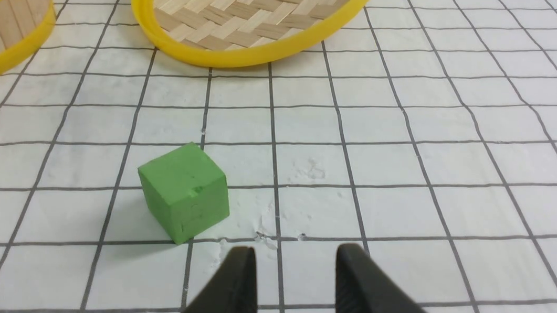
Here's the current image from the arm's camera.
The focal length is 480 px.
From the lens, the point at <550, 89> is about 38.1 centimetres away.
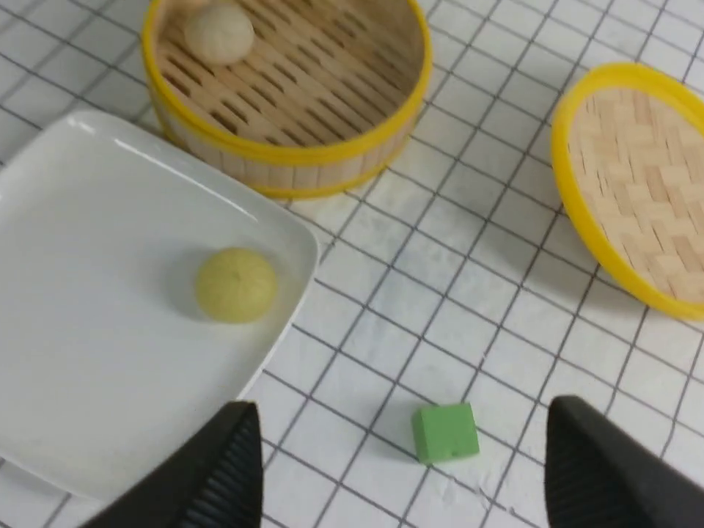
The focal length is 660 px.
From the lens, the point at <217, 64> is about 55.7 centimetres away.
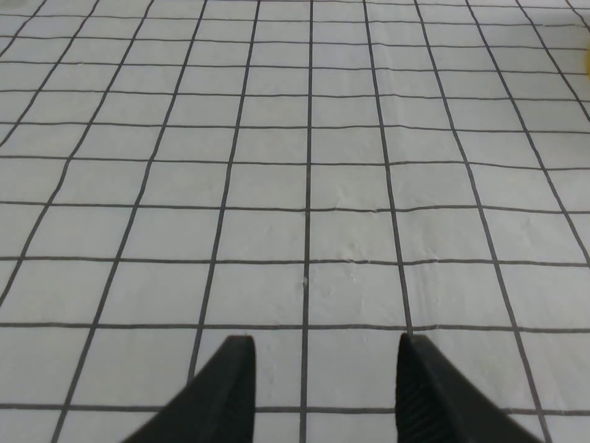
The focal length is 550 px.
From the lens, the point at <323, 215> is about 32.7 centimetres away.
